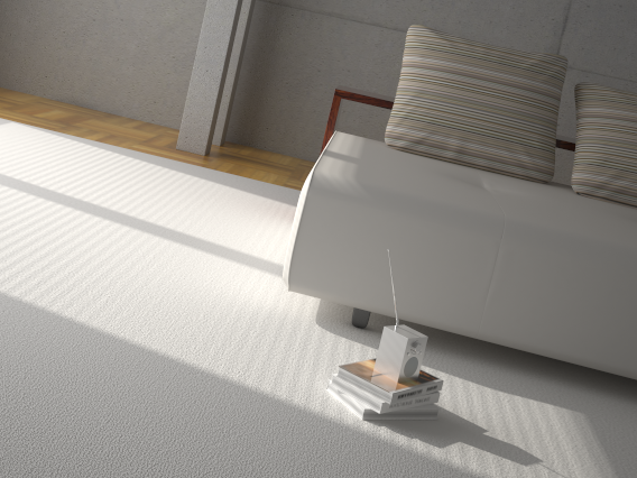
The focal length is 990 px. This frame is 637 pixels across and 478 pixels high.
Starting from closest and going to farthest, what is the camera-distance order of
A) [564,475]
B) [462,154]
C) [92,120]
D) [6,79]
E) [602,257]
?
[564,475], [602,257], [462,154], [92,120], [6,79]

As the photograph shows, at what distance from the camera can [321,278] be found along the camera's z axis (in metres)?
3.48

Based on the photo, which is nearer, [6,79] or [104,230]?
[104,230]

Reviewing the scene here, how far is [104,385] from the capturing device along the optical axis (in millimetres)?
2574

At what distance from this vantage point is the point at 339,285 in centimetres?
348

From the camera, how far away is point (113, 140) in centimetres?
627

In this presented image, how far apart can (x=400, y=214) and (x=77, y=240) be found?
1.28 metres

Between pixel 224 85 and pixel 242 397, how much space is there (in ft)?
15.0

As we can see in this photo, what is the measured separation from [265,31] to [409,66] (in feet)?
8.87

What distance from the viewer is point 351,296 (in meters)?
3.48

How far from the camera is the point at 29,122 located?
20.3 ft

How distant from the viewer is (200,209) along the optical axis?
4.89 meters

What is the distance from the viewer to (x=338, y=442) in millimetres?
2600

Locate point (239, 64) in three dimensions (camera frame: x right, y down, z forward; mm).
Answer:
(-567, -1252, 7043)

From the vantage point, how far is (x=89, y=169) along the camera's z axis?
5.18m

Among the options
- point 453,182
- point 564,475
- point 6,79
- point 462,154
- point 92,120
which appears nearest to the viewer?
point 564,475

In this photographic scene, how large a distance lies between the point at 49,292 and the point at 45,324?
30cm

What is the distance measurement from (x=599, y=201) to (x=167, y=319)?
2189mm

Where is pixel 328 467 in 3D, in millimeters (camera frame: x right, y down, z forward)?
(19, 535, 2448)

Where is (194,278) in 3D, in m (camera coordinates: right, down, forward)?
(-0.46, 0.15, 3.70)

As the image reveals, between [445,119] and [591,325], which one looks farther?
[445,119]

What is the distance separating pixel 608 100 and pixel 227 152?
9.66 feet

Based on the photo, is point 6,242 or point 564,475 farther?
point 6,242
